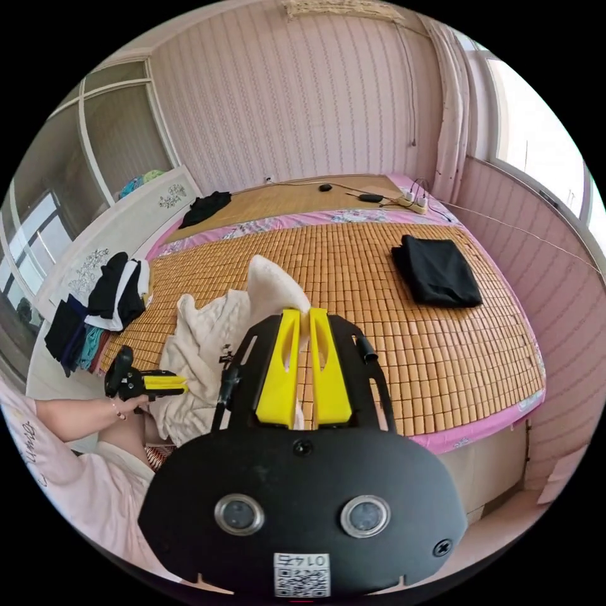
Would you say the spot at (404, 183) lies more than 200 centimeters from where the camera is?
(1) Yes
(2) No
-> 2
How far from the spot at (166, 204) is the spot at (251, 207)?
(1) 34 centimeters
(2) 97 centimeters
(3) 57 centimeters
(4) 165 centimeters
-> 2
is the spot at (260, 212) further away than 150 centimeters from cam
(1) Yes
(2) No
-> 2
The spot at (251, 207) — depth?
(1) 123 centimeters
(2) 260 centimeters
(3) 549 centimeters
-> 1
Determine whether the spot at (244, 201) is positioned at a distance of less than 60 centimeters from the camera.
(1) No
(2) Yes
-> 1
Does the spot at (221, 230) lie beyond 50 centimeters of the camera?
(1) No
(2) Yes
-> 2
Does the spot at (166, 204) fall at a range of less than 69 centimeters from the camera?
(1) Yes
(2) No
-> 2
